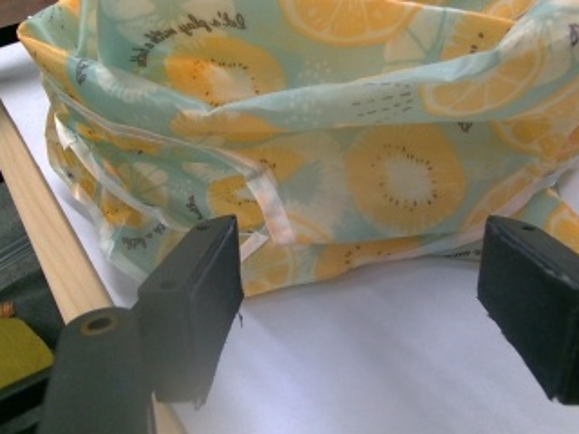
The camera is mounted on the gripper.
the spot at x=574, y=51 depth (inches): 3.9
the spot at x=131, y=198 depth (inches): 7.4
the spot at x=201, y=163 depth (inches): 6.5
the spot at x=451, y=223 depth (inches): 6.0
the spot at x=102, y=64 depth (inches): 6.1
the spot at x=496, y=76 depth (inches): 3.8
